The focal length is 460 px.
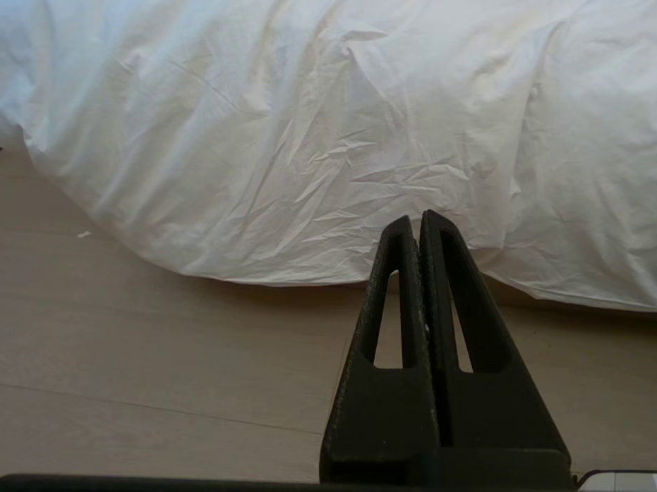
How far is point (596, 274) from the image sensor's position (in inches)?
24.93

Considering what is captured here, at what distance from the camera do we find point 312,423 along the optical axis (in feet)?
2.75

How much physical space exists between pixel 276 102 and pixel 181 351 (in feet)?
1.91

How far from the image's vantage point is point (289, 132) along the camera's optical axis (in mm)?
638

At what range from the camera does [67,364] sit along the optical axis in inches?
38.80

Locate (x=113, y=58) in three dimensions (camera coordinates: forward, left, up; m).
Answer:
(0.676, 0.297, 0.261)

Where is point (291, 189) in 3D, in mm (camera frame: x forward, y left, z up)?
(669, 51, 81)

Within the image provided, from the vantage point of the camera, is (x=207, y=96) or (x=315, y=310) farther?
(x=315, y=310)

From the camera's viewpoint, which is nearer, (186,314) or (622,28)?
(622,28)

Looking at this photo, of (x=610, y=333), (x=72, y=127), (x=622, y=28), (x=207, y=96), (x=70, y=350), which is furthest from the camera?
(x=70, y=350)

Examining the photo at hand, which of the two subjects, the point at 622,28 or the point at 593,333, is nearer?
the point at 622,28

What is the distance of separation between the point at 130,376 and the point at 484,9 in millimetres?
892

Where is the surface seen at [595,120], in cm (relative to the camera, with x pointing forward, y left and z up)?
(52.2, -31.8, 15.1)

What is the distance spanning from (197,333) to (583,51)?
2.810 ft

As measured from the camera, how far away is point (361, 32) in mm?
583

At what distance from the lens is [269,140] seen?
0.65 m

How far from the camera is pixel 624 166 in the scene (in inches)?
20.85

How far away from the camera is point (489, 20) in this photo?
0.55m

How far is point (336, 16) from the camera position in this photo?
0.59 metres

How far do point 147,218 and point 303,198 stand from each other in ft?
0.88

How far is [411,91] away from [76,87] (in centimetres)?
48.1

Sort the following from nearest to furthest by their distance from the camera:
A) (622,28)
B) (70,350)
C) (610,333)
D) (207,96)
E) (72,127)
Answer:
(622,28)
(207,96)
(72,127)
(610,333)
(70,350)

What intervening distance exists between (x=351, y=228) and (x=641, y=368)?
63.8 cm
